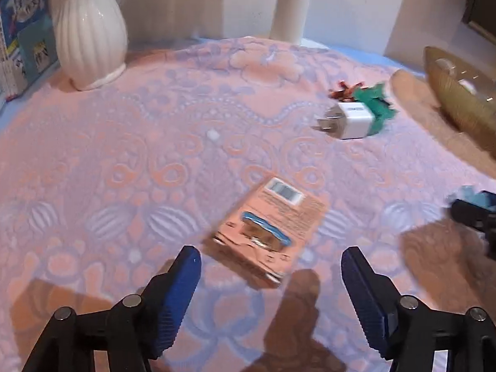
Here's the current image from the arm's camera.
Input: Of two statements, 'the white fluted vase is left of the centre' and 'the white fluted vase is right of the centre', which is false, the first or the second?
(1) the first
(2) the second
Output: 2
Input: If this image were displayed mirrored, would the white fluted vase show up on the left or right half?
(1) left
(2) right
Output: 2
